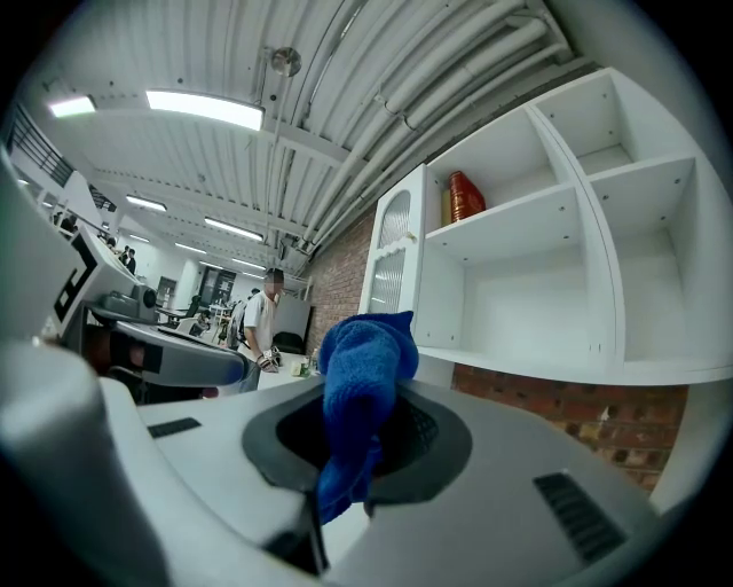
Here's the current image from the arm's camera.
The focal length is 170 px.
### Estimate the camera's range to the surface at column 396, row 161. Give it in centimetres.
115.7 centimetres, roughly.

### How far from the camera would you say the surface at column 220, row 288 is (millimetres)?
3739 millimetres.

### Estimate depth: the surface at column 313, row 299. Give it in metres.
2.865 metres from the camera.

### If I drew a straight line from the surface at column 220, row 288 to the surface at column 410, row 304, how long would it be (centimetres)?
Approximately 507.7 centimetres.

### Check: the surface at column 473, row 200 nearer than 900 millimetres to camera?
yep

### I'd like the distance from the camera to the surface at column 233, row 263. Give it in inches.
Roughly 153.7 inches.

